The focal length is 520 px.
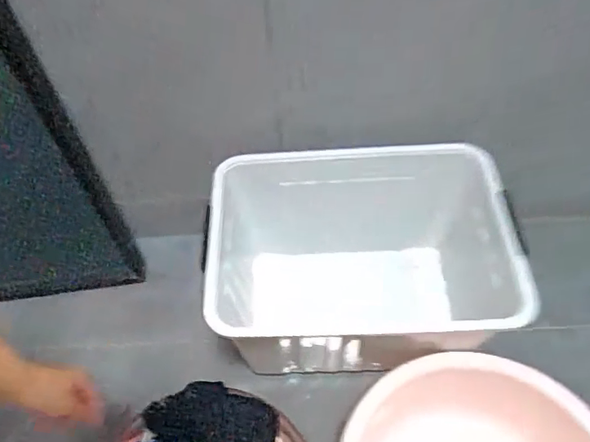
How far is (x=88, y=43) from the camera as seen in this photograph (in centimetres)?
74.8

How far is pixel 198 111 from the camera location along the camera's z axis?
85.3 centimetres

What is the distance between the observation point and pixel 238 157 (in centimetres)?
86.0

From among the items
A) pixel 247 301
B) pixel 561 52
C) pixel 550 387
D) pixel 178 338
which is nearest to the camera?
pixel 561 52

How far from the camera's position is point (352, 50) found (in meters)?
0.675

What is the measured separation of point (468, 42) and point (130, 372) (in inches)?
31.12

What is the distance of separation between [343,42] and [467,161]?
0.314 meters

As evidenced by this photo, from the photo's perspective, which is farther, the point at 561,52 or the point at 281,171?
the point at 281,171

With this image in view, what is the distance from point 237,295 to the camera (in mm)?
836

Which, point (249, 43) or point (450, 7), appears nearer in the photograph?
point (450, 7)

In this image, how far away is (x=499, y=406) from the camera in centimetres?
78.5

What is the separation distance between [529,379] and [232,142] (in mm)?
598

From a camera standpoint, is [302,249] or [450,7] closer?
[450,7]

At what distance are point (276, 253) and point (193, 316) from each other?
0.198 m

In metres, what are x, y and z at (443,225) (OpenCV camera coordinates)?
(0.267, 0.008, 0.940)

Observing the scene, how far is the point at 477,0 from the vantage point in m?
0.589

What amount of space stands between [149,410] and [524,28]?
0.730 m

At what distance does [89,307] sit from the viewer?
1.006 metres

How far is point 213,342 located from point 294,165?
0.365m

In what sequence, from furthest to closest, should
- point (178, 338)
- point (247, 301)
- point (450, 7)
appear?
point (178, 338), point (247, 301), point (450, 7)

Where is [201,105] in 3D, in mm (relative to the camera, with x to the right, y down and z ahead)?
(-153, -190, 840)

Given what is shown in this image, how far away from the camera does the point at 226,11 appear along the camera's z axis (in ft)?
2.096

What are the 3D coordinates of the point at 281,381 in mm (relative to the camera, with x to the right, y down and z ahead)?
(-23, 285, 917)
